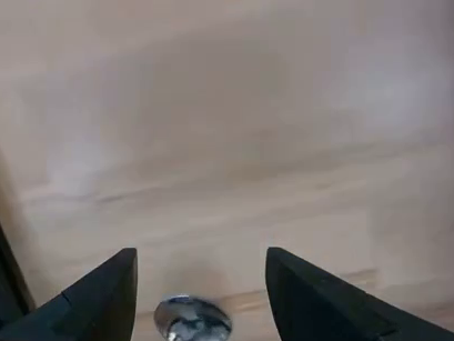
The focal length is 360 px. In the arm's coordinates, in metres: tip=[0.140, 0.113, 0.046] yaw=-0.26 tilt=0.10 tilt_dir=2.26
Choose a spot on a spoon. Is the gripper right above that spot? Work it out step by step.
Spoon: at (194, 326)
Going straight down, the gripper lands at: (207, 208)
Gap right in the image ≈ -0.005 m
Gap up in the image ≈ -0.059 m
Image right, in the arm's axes = (cos(yaw), sin(yaw)) = (cos(-0.26), sin(-0.26)) = (0.966, -0.257)
Image up, in the arm's axes = (-sin(yaw), cos(yaw)) = (0.257, 0.966)
Move = gap right × image right + gap up × image up = -0.005 × (0.966, -0.257) + (-0.059) × (0.257, 0.966) = (-0.020, -0.056) m
New position = tip + move = (0.140, 0.113) + (-0.020, -0.056) = (0.120, 0.057) m
Distance to move = √((-0.020)² + (-0.056)²) = 0.059 m
Lined up (within 0.02 m)? 0.059 ≥ 0.02, so no
